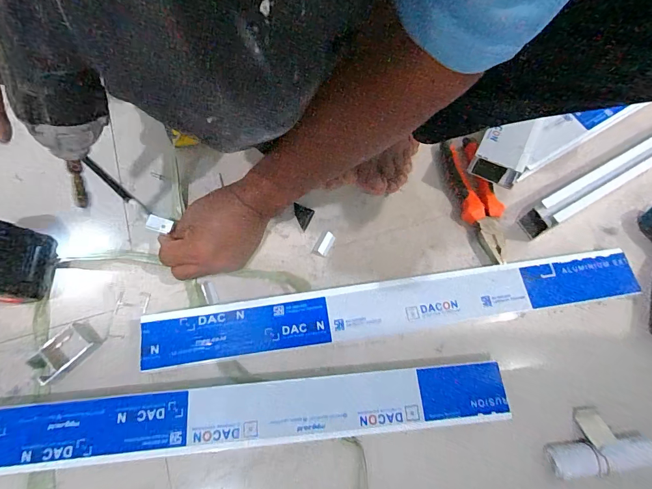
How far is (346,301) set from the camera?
42.1cm

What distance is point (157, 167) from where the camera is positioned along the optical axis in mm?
510

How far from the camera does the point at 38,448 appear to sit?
13.87 inches

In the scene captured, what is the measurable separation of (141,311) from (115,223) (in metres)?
0.12

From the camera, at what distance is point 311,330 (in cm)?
40.6

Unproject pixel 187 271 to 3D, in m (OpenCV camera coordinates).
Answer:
(-0.154, 0.030, 0.413)

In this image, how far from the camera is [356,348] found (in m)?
0.43

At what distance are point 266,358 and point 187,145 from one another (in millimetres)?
298

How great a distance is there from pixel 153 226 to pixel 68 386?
0.20 m

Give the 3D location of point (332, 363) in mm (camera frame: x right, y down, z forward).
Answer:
(8, 138, 429)

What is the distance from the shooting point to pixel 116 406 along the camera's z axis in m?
0.37

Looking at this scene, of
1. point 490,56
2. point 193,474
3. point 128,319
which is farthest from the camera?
point 128,319

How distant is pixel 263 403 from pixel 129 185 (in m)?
0.34

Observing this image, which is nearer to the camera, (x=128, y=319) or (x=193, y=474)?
(x=193, y=474)

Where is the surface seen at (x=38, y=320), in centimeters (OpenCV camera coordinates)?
(-32.9, 8.8, 42.3)

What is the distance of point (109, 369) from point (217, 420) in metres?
0.15

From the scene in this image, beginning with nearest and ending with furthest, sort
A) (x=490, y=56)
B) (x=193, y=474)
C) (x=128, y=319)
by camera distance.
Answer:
1. (x=490, y=56)
2. (x=193, y=474)
3. (x=128, y=319)

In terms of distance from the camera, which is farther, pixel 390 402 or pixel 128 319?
pixel 128 319

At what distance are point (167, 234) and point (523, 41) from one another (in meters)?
0.39

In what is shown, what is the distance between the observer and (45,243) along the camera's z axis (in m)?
0.42

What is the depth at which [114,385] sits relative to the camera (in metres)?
0.41

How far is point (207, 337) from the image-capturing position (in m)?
0.40

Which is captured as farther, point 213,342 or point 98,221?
point 98,221
